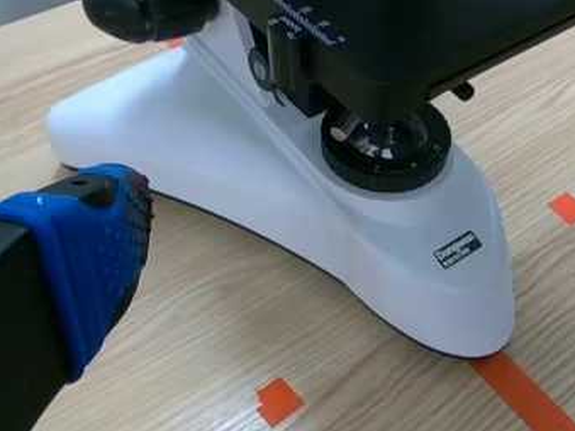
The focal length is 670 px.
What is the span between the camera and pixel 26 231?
0.309 ft

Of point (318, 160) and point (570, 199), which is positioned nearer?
point (318, 160)

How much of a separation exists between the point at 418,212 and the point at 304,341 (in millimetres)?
91

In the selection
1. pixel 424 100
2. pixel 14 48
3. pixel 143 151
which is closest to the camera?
pixel 424 100

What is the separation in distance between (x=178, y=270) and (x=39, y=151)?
0.463ft

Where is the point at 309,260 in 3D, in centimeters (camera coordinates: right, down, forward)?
(1.2, 2.4, 35.7)

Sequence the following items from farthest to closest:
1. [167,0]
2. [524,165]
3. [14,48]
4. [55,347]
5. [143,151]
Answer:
[14,48]
[524,165]
[143,151]
[167,0]
[55,347]

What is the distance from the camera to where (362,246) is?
316 mm

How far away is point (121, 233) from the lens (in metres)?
0.114

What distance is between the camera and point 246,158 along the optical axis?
0.356m

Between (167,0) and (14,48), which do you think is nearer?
(167,0)

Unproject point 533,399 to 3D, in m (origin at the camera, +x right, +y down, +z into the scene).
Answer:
(0.121, 0.091, 0.323)

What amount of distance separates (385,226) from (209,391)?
0.390ft

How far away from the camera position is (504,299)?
1.051 ft

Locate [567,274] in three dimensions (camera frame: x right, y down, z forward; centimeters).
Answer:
(15.9, 3.3, 37.0)

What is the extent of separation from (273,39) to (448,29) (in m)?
0.060

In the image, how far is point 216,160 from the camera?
36.2cm

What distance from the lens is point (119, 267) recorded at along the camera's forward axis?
0.377 ft

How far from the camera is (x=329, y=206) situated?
32.7 centimetres

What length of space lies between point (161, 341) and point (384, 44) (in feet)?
0.670

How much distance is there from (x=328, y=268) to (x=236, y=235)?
71 millimetres

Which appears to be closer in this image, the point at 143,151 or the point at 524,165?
the point at 143,151

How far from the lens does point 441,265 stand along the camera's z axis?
0.310m
